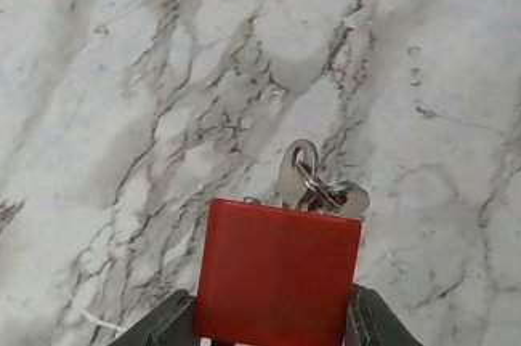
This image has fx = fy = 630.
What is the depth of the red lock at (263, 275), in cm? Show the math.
Actual size ≈ 3.2 cm
Endpoints: (202, 266), (351, 289)
Size in the image = √((351 - 202)² + (289 - 266)²) = 151 px
Depth = focal length × actual size / size in the image = 630 × 3.2 / 151 = 13.4 cm
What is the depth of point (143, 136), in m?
0.311
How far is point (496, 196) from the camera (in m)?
0.286
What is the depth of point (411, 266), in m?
0.278
